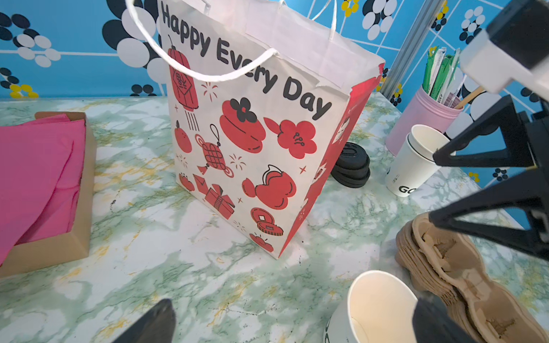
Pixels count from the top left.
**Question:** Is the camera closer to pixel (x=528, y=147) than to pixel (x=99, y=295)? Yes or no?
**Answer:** Yes.

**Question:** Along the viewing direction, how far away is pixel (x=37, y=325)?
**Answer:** 274 millimetres.

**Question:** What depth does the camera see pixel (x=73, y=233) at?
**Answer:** 287 millimetres.

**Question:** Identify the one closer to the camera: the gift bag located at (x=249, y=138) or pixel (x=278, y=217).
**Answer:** The gift bag located at (x=249, y=138).

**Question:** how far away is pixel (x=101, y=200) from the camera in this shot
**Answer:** 376 millimetres.

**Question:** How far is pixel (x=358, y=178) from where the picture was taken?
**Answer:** 488 millimetres.

